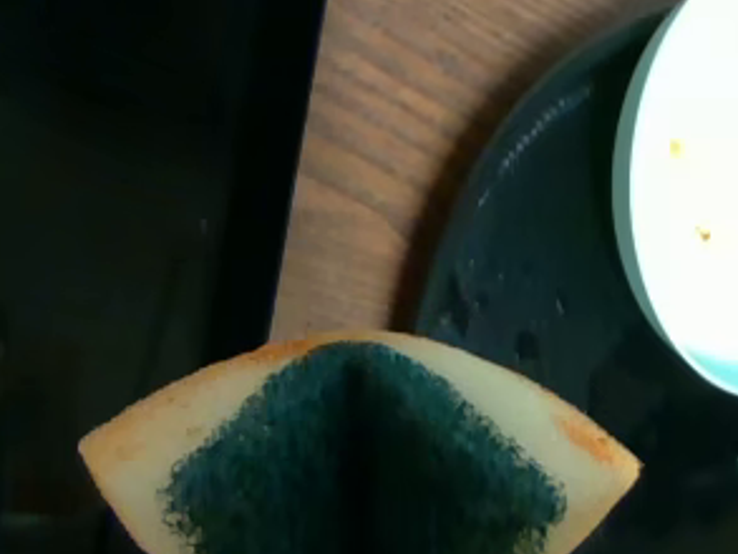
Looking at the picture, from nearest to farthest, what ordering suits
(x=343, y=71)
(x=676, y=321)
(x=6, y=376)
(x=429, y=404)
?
(x=429, y=404) < (x=6, y=376) < (x=343, y=71) < (x=676, y=321)

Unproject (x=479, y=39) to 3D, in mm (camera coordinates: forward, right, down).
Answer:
(319, 42, -91)

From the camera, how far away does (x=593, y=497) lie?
0.07 metres

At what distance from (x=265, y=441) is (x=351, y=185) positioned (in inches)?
8.86

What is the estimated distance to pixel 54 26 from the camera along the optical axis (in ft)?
0.80

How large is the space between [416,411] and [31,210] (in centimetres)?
19.8

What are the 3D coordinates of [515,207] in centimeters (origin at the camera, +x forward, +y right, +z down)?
(31.6, 5.6, -2.6)

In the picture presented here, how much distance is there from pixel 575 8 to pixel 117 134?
0.649 feet

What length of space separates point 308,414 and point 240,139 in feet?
0.68

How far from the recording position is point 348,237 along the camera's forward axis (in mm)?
287

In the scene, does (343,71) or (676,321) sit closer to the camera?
(343,71)

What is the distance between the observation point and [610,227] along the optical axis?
1.108ft

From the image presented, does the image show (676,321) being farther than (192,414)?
Yes

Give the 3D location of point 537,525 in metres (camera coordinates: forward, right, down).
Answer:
(0.069, 0.014, 0.021)

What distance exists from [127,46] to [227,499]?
215 millimetres

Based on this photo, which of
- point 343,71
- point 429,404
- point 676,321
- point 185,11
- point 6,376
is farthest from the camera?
point 676,321

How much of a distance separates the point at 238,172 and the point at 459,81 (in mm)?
99

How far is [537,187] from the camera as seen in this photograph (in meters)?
0.32

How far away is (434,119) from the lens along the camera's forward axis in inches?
12.07

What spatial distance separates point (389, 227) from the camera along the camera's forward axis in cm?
29.5

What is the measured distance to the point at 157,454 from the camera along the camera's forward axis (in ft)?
0.24

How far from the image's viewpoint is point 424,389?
0.238 feet
